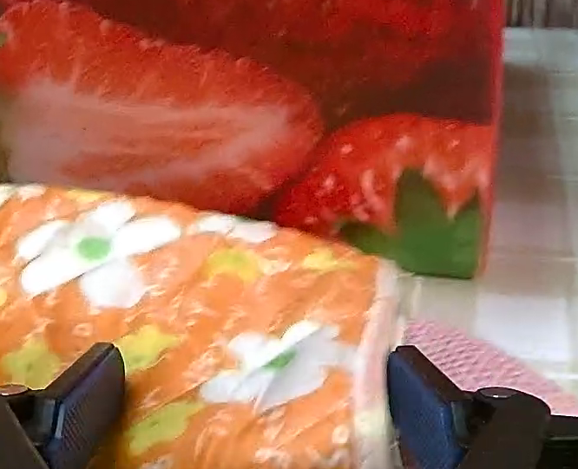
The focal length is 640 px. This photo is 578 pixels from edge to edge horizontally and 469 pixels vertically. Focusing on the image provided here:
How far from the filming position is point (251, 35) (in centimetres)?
21.3

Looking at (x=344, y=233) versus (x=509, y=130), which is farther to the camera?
(x=509, y=130)

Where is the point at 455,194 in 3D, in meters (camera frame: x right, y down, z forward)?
(0.060, -0.014, 0.229)

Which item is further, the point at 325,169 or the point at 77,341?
the point at 325,169

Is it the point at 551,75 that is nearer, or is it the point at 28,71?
the point at 28,71

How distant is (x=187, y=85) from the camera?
0.764 feet

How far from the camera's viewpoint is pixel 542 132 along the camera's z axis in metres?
0.34

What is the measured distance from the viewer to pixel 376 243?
253 mm

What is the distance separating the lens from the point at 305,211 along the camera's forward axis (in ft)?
0.83

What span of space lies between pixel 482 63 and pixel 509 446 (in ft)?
0.48

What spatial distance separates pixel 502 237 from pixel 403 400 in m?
0.17

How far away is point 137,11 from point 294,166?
0.267 feet

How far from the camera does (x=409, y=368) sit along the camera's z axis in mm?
120

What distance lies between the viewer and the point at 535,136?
33.6cm

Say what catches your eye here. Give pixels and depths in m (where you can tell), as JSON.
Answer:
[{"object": "roll", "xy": [152, 289]}, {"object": "box", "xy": [197, 89], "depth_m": 0.233}]

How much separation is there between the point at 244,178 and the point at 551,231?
13.6 cm

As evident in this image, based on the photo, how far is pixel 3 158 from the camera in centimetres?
28.7

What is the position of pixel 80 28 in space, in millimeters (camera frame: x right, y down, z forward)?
(-79, -79, 230)
